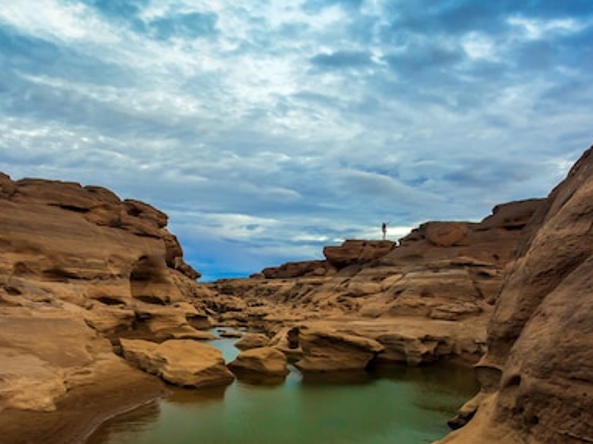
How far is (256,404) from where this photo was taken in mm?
13283

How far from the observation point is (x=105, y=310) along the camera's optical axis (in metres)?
19.3

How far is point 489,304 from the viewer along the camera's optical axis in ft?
86.1

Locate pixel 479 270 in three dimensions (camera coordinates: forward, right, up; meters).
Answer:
(29.56, 11.59, -3.20)

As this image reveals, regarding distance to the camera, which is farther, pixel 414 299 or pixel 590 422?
pixel 414 299

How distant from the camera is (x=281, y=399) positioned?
46.2ft

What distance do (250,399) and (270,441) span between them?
3.70 m

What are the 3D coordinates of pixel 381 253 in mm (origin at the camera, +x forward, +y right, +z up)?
(49463, 9036, -3547)

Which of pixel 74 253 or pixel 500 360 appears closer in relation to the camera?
pixel 500 360

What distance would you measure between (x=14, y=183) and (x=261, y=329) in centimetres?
1939

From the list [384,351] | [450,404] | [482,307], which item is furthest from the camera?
[482,307]

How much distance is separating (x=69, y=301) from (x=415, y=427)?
14458 mm

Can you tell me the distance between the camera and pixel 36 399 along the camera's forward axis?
31.2 ft

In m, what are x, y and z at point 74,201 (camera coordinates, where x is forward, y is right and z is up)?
(25.09, -12.69, 1.10)

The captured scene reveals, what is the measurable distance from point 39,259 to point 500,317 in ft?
64.0

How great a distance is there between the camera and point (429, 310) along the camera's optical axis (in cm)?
2636

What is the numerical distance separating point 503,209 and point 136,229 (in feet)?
101

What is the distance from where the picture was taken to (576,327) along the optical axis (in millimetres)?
5086

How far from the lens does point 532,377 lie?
211 inches

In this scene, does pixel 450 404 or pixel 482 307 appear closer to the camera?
pixel 450 404

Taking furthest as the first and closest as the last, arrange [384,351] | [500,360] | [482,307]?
[482,307]
[384,351]
[500,360]

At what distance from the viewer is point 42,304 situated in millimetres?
15272

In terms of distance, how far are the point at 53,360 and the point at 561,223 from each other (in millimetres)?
12334
